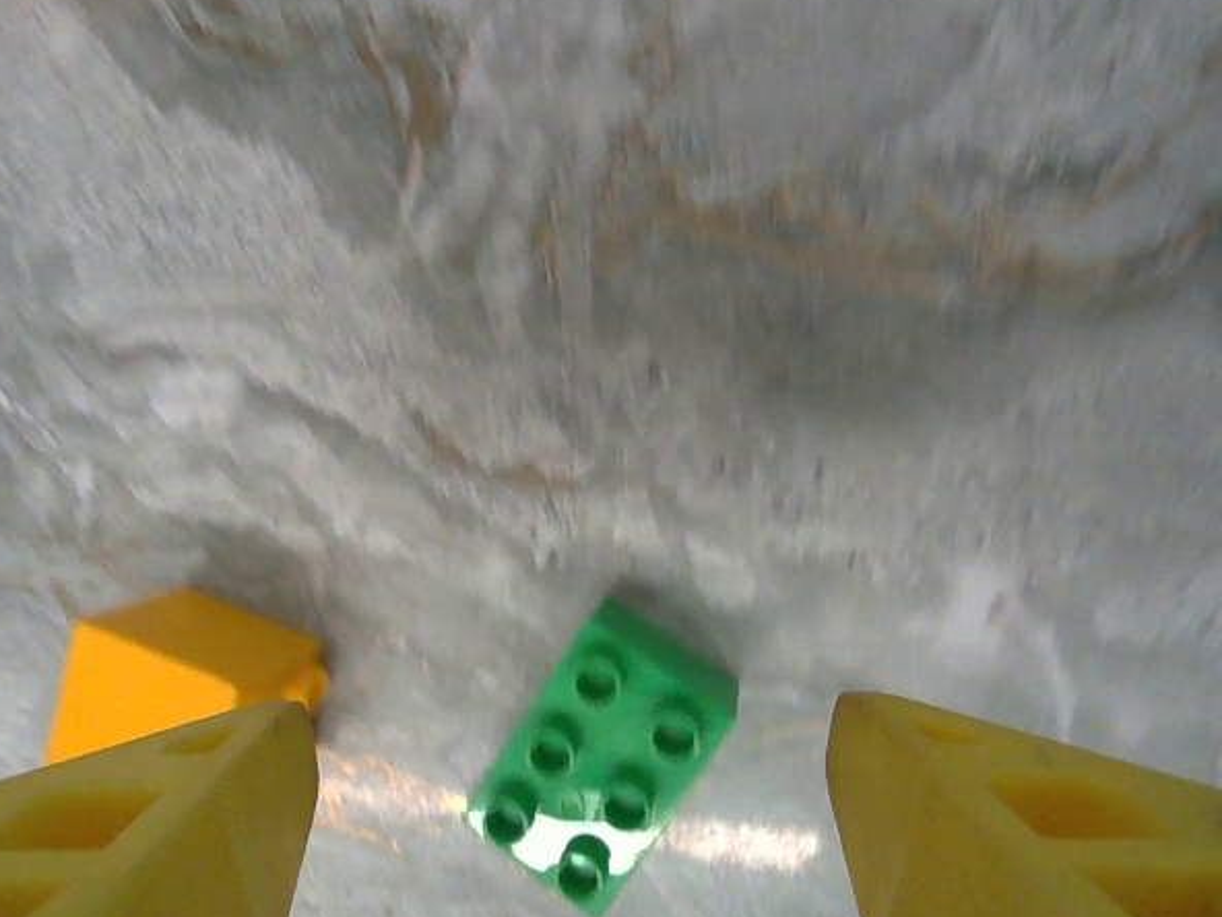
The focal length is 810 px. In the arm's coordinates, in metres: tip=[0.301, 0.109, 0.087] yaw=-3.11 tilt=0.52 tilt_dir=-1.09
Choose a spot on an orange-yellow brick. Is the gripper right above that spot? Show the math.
Orange-yellow brick: pixel (182, 657)
Going straight down, the gripper lands at: (647, 630)
Offset right in the image: about -0.087 m
Offset up in the image: about -0.004 m
Image right, in the arm's axes = (cos(yaw), sin(yaw)) = (cos(-3.11), sin(-3.11)) = (-1.000, -0.032)
Image up, in the arm's axes = (-sin(yaw), cos(yaw)) = (0.032, -1.000)
Move = offset right * image right + offset up * image up = -0.087 * (-1.000, -0.032) + (-0.004) * (0.032, -1.000) = (0.087, 0.007) m
New position = tip + move = (0.301, 0.109) + (0.087, 0.007) = (0.388, 0.116) m
Distance to move = sqrt(0.087^2 + 0.007^2) = 0.087 m
Lined up (within 0.02 m)? 0.087 >= 0.02, so no
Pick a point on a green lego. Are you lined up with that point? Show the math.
Green lego: pixel (632, 715)
Going straight down, the gripper lands at: (647, 630)
Offset right in the image: about -0.002 m
Offset up in the image: about -0.014 m
Image right, in the arm's axes = (cos(yaw), sin(yaw)) = (cos(-3.11), sin(-3.11)) = (-1.000, -0.032)
Image up, in the arm's axes = (-sin(yaw), cos(yaw)) = (0.032, -1.000)
Move = offset right * image right + offset up * image up = -0.002 * (-1.000, -0.032) + (-0.014) * (0.032, -1.000) = (0.002, 0.014) m
New position = tip + move = (0.301, 0.109) + (0.002, 0.014) = (0.303, 0.123) m
Distance to move = sqrt(0.002^2 + 0.014^2) = 0.014 m
Lined up (within 0.02 m)? 0.014 < 0.02, so yes
